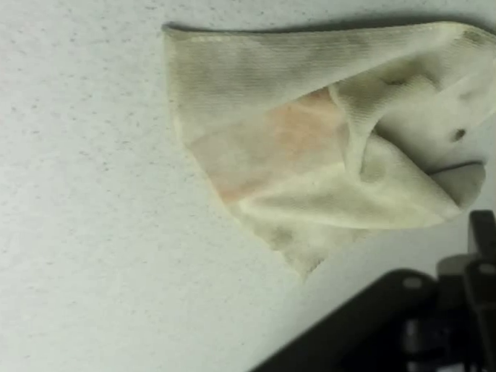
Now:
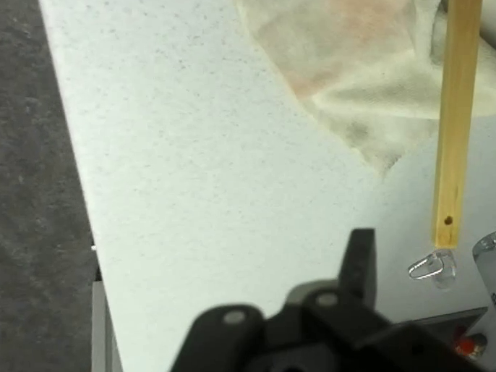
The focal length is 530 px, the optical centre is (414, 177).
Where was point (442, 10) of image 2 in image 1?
[374, 135]
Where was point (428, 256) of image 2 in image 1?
hidden
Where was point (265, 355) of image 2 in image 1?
on the gripper
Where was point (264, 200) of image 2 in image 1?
[176, 300]
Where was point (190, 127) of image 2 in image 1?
[105, 226]
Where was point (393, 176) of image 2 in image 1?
[314, 278]
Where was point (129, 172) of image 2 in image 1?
[27, 269]
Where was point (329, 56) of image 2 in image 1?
[260, 165]
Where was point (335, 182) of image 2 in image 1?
[254, 283]
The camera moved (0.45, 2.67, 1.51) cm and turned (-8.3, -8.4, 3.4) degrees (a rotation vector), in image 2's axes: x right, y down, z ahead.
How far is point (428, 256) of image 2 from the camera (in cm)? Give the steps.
Same point in image 1: hidden, so can't triangulate
Depth ~ 72.9 cm
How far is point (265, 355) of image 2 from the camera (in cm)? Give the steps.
Same point in image 1: it moves with the camera, so can't triangulate
Depth ~ 10.8 cm
